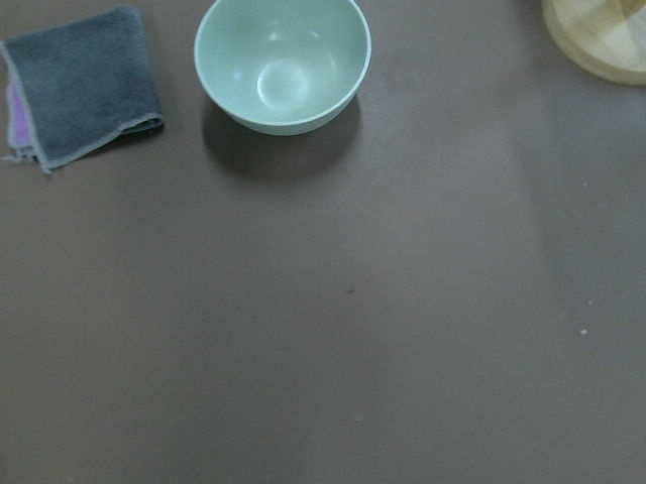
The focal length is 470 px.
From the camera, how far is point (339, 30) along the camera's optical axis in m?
0.390

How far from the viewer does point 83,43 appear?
0.416 meters

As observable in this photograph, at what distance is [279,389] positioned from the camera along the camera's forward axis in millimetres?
347

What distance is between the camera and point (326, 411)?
0.342 metres

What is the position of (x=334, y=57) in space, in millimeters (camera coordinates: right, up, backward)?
(9, 157, -401)

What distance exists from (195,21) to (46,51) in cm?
13.4

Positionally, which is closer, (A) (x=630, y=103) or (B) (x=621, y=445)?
(B) (x=621, y=445)

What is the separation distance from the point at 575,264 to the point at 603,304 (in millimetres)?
35

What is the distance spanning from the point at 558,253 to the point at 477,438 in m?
0.156

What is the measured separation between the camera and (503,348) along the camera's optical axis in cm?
35.2

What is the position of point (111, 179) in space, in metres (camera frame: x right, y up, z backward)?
(-0.178, 0.051, -0.391)

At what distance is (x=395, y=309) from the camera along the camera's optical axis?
36.0 cm

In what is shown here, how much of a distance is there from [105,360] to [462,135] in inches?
13.33

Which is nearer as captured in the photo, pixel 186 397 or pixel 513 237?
pixel 186 397

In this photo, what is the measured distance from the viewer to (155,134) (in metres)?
0.401

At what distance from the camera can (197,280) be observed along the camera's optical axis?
1.209ft

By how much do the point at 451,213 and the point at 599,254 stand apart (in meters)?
0.119

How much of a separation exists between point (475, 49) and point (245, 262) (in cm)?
27.7

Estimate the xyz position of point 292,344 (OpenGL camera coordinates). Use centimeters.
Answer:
(-2.4, -7.9, -35.5)

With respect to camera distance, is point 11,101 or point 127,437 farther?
point 11,101

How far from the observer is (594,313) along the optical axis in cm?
35.7
